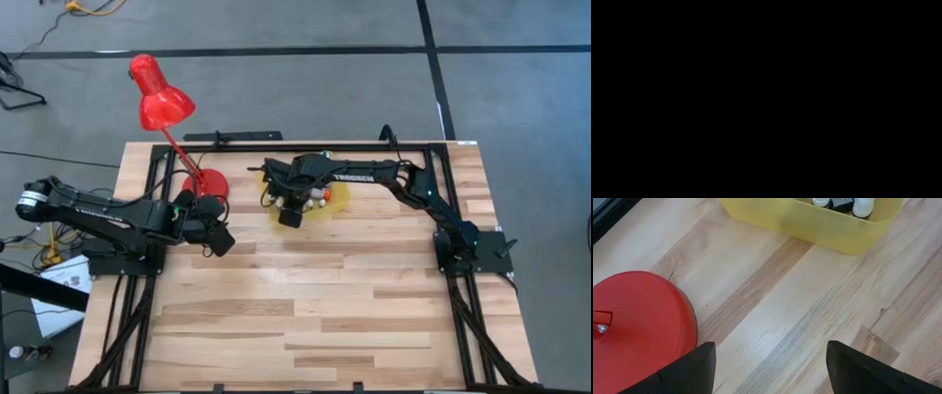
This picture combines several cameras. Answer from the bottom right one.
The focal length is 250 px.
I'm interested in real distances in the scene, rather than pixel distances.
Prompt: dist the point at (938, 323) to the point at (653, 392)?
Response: 10.0 inches

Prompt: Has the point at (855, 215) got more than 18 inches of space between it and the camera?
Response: No

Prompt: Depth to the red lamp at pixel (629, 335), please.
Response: 9.3 inches

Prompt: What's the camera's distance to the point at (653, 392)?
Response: 2.4 inches

